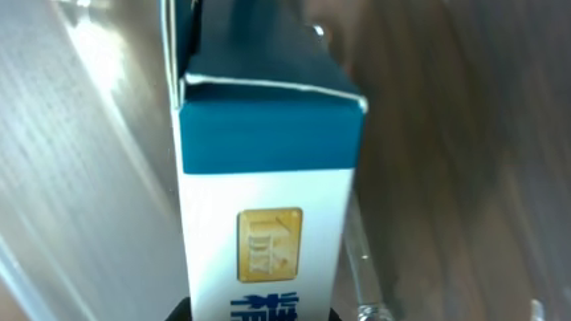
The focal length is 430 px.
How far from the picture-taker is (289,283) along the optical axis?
0.214 ft

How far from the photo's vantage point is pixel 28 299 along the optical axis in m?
0.240

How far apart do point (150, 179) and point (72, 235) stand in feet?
0.190

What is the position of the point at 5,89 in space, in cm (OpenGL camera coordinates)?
(-14.2, 3.6, -20.7)

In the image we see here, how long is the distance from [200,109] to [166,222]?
18.6 cm

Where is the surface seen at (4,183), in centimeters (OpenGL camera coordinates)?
(-15.3, -1.2, -22.0)

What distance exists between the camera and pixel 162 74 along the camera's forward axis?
0.205 m

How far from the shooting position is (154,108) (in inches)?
8.23

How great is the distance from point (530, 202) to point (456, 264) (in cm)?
4.7

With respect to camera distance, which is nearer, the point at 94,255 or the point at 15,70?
the point at 15,70

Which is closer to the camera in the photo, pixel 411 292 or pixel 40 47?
pixel 40 47

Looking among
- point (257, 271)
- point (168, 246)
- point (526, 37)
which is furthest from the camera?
point (168, 246)

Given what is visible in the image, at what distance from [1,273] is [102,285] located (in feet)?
0.201

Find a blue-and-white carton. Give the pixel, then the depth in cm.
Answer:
(268, 189), 5.7 cm

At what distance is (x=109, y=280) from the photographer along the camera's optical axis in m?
0.235

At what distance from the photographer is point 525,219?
0.223 m

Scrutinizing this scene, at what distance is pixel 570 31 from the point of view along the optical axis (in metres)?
0.199

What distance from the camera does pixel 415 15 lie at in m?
0.198
